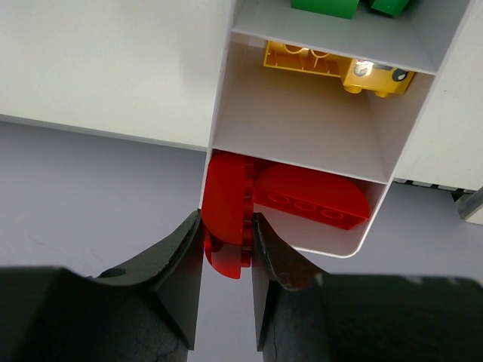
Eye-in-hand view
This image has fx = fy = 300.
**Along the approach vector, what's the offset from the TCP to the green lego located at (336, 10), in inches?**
3.0

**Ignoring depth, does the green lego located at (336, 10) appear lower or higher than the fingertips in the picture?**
higher

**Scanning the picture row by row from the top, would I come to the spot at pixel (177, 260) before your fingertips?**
no

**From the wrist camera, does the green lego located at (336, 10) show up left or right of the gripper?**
right

